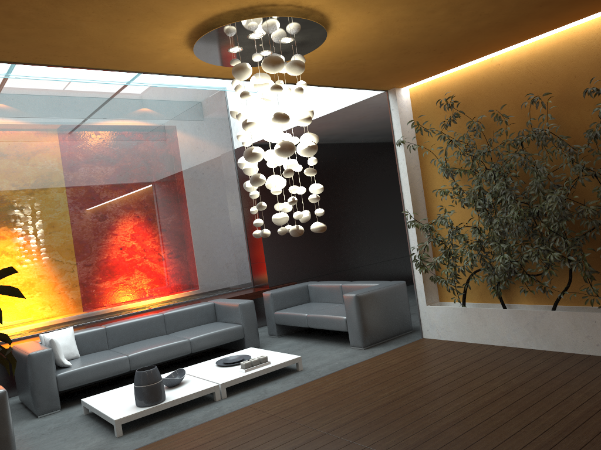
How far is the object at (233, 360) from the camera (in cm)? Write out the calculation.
Endpoints: (216, 365), (250, 356)
True span ~ 39.0 cm
Apparent span = sqrt((250 - 216)**2 + (365 - 356)**2) = 35 px
Focal length ~ 520 px
Depth = focal length * true span / apparent span = 520 * 39.0 / 35 = 579.4 cm
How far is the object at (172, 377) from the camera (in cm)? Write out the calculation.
Endpoints: (164, 384), (185, 371)
True span ~ 25.1 cm
Apparent span = sqrt((185 - 164)**2 + (384 - 371)**2) = 25 px
Depth = focal length * true span / apparent span = 520 * 25.1 / 25 = 522.1 cm
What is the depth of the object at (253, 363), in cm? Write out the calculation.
Endpoints: (240, 368), (267, 358)
True span ~ 29.7 cm
Apparent span = sqrt((267 - 240)**2 + (368 - 358)**2) = 29 px
Depth = focal length * true span / apparent span = 520 * 29.7 / 29 = 532.6 cm
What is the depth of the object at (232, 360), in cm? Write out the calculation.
Endpoints: (220, 361), (244, 356)
True span ~ 27.2 cm
Apparent span = sqrt((244 - 220)**2 + (361 - 356)**2) = 25 px
Depth = focal length * true span / apparent span = 520 * 27.2 / 25 = 565.8 cm
